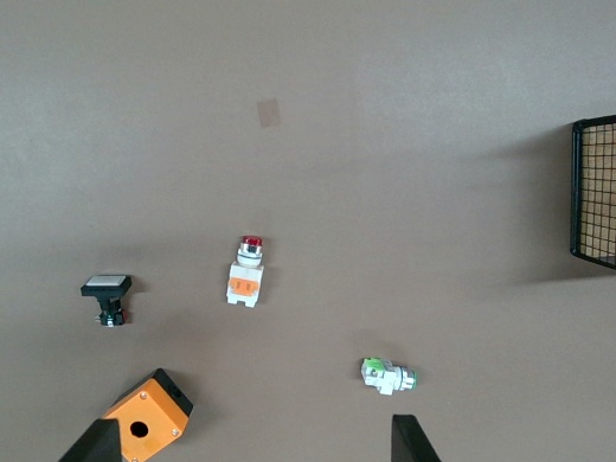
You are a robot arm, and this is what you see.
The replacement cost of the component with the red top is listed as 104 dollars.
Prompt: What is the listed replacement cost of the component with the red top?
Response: The listed replacement cost is 104 dollars.

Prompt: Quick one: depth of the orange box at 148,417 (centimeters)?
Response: 51.7

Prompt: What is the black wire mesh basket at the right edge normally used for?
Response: It is normally used for holding or storing items.

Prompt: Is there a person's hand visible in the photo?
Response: No, there is not.

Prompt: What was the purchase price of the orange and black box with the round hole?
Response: The photo cannot show that.

